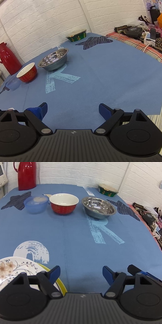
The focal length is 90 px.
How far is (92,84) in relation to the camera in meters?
0.235

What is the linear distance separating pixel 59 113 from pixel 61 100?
0.128 feet

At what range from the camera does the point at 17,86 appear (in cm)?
39.1

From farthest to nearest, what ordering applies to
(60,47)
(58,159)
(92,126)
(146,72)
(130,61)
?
1. (60,47)
2. (130,61)
3. (146,72)
4. (92,126)
5. (58,159)

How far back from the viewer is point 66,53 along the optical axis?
33.7 cm

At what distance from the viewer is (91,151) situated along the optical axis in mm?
38

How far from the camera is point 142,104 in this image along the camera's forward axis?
0.477 feet

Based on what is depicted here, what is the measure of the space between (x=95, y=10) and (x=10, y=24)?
2.420ft

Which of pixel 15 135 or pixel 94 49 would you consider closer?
pixel 15 135

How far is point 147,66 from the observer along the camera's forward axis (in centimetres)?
20.7

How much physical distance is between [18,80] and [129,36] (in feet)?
2.674

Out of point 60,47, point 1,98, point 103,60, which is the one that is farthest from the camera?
point 60,47

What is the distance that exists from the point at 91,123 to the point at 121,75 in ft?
0.457

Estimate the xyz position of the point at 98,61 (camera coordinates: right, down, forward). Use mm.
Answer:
(60, -64, 305)

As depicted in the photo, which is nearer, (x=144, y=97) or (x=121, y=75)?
(x=144, y=97)

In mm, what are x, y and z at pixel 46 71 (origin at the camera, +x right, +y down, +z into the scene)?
(-152, -41, 388)

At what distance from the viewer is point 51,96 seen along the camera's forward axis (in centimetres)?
25.0

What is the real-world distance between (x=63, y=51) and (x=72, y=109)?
28.0 cm

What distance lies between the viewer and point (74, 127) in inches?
6.32

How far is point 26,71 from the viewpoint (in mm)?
404

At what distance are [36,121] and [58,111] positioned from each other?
0.484ft

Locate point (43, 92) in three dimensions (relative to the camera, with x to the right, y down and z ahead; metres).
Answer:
(-0.120, 0.036, 0.281)

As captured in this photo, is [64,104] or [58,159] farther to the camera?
[64,104]
